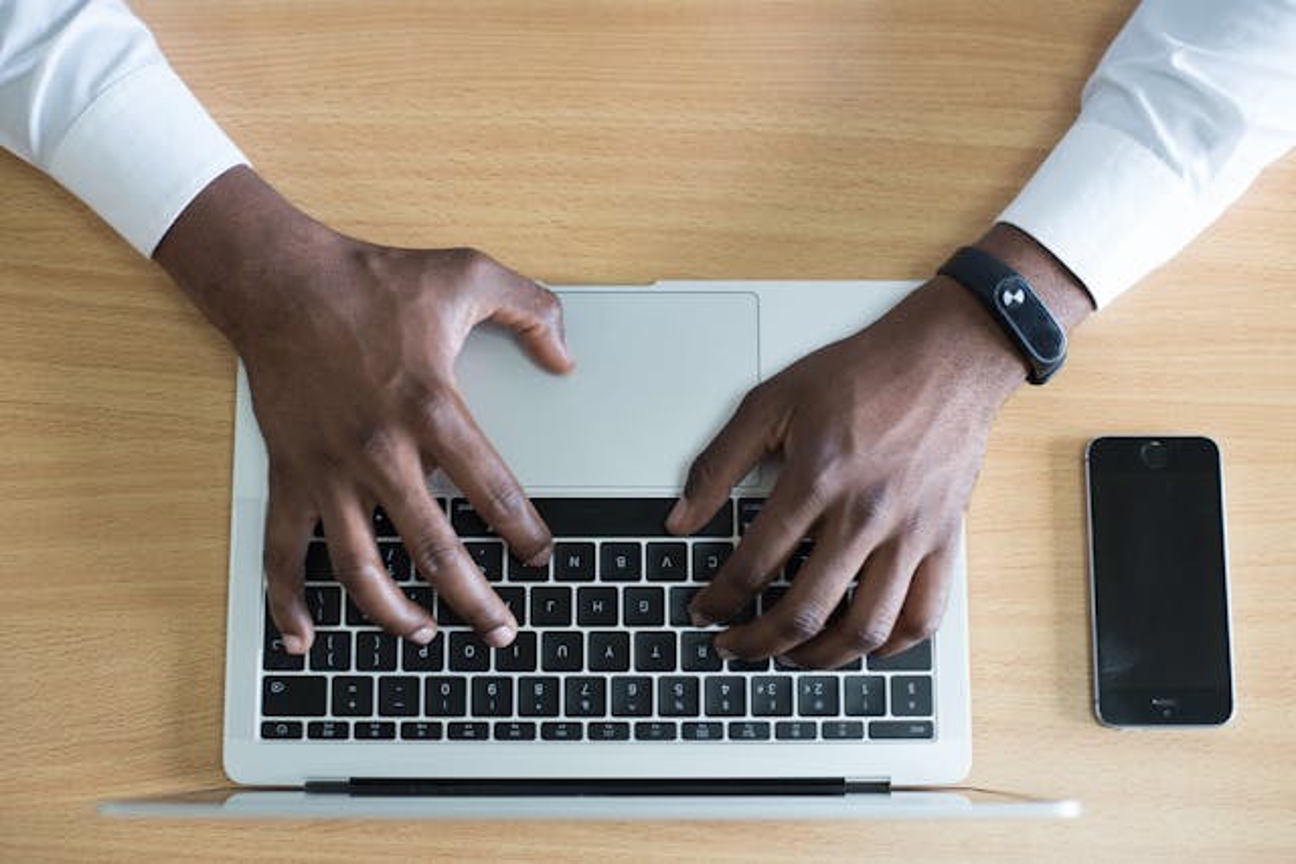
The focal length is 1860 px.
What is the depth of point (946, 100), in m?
0.79
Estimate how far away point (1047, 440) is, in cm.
76.8
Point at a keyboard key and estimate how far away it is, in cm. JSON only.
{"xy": [620, 516], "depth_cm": 74.7}
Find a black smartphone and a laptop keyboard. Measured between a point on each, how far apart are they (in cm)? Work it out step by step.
Black smartphone: pixel (1159, 581), depth ≈ 75.5 cm
Laptop keyboard: pixel (578, 650), depth ≈ 74.1 cm
Offset in the image plane ≈ 23.7 cm
Depth offset = 75.5 - 74.1 = 1.4 cm
Total distance = √(offset in the image plane² + depth offset²) = √(23.7² + 1.4²) = 23.7 cm
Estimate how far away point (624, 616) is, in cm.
74.3
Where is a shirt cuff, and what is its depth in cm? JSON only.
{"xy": [142, 154], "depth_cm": 75.5}
